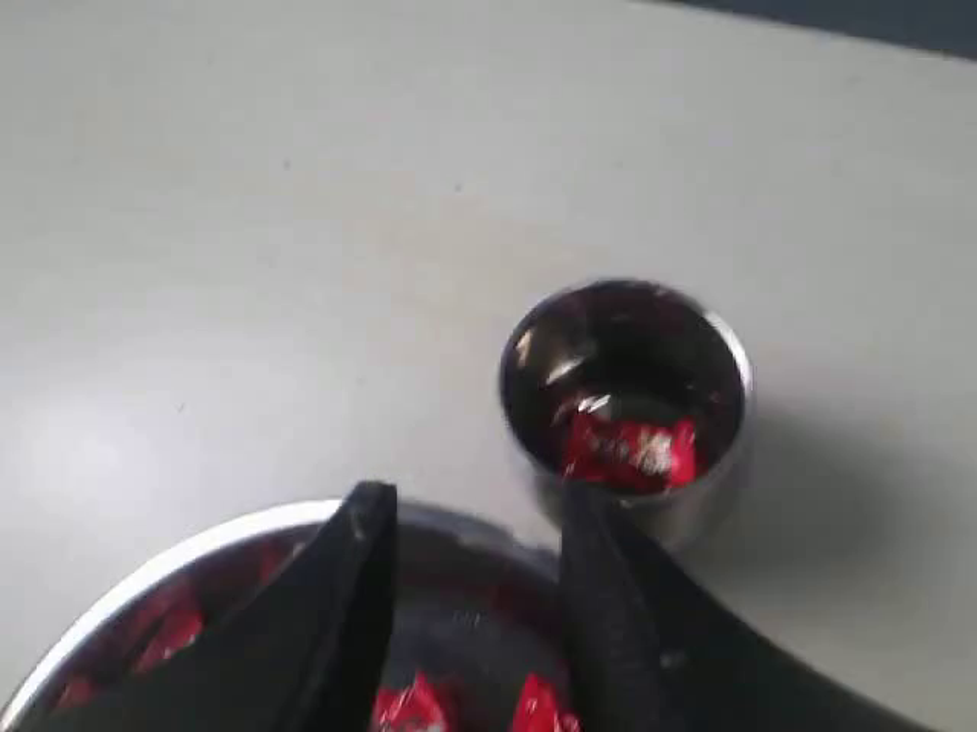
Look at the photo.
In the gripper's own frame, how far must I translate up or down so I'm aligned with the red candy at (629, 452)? Go 42 mm down.
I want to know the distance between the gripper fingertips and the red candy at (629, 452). Looks like 119 mm.
